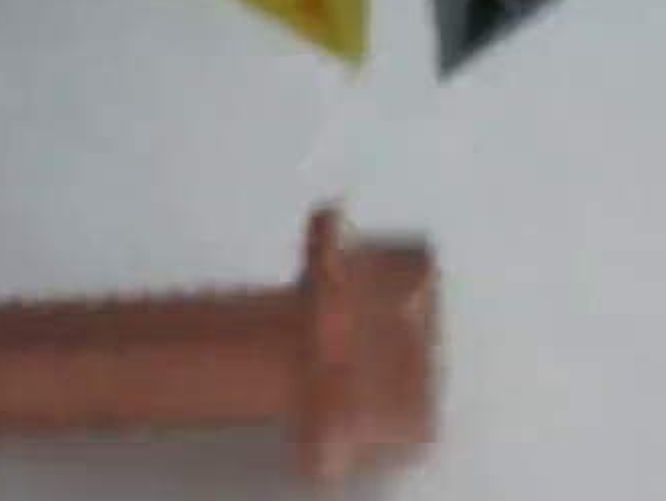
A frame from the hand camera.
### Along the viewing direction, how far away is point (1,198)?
16.1 cm

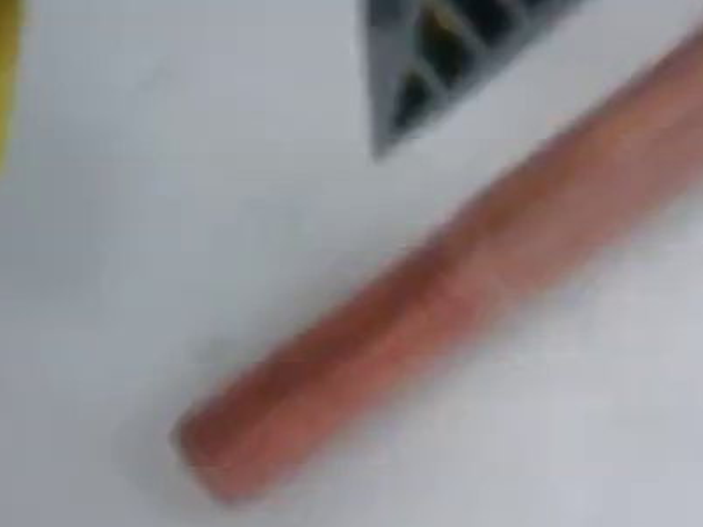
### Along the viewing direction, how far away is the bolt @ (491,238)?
14.1 cm

